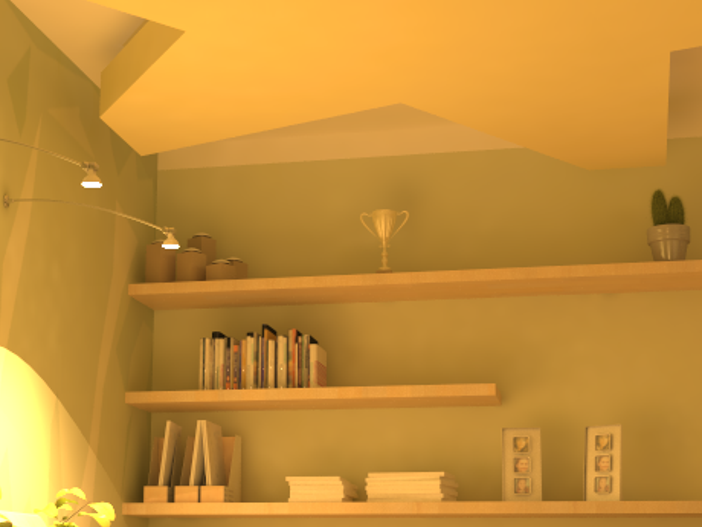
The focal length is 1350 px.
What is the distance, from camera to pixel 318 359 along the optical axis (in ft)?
15.8

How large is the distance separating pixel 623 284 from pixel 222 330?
1.50 m

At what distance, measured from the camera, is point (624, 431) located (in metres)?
4.81

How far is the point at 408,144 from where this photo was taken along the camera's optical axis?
17.0 ft

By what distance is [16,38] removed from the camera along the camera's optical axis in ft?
13.3

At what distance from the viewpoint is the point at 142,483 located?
4.99m

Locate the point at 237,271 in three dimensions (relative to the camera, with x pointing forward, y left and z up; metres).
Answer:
(5.06, 0.43, -0.03)

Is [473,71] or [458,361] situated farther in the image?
[458,361]

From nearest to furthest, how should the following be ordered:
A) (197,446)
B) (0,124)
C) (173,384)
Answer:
(0,124) → (197,446) → (173,384)

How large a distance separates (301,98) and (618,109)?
0.99m

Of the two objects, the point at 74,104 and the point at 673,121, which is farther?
the point at 673,121

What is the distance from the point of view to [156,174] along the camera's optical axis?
534cm

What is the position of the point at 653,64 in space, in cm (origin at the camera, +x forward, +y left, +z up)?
(392, -85, 56)

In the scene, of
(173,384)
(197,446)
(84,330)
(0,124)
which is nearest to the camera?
(0,124)

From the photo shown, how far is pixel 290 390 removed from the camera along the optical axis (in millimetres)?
4747

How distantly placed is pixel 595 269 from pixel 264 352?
120 centimetres

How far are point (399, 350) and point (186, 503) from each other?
97cm

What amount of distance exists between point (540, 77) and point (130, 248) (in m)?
1.75

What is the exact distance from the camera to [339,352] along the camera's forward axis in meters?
5.05

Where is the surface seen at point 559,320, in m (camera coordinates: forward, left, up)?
(4.94, -0.75, -0.21)

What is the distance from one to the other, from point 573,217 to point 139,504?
1.89 m

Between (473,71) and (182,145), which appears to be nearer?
(473,71)

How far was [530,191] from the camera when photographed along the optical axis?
5.07 m
